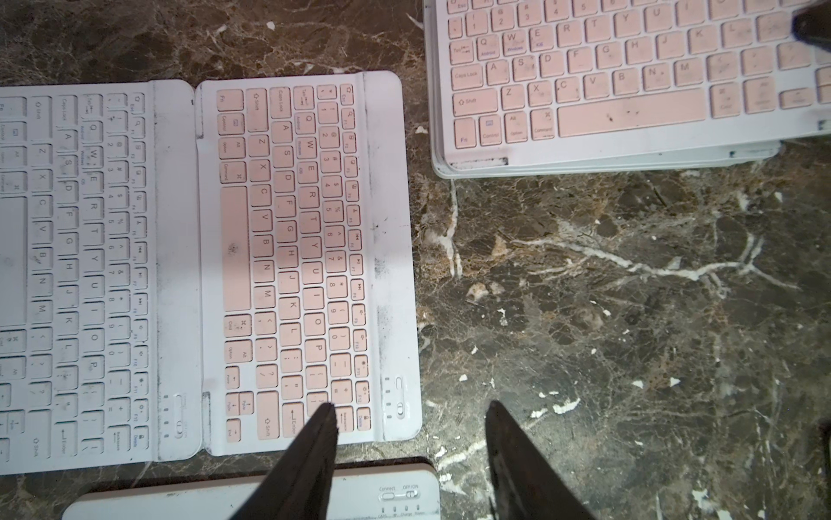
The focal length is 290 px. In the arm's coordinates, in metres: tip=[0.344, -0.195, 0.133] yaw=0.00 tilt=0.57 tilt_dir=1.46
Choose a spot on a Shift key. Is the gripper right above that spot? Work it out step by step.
Shift key: at (477, 102)
Where the gripper would land: (399, 345)
Error right in the image ≈ 0.056 m
Error up in the image ≈ 0.163 m
Image right, in the arm's axes = (cos(yaw), sin(yaw)) = (cos(0.00), sin(0.00)) = (1.000, 0.000)
Image up, in the arm's axes = (-sin(yaw), cos(yaw)) = (0.000, 1.000)
Move = error right × image right + error up × image up = 0.056 × (1.000, 0.000) + 0.163 × (0.000, 1.000) = (0.056, 0.163) m
Goal = tip + move = (0.344, -0.195) + (0.056, 0.163) = (0.400, -0.032) m
Length of the move = √(0.056² + 0.163²) = 0.172 m
Lined up (within 0.02 m)? 0.172 ≥ 0.02, so no
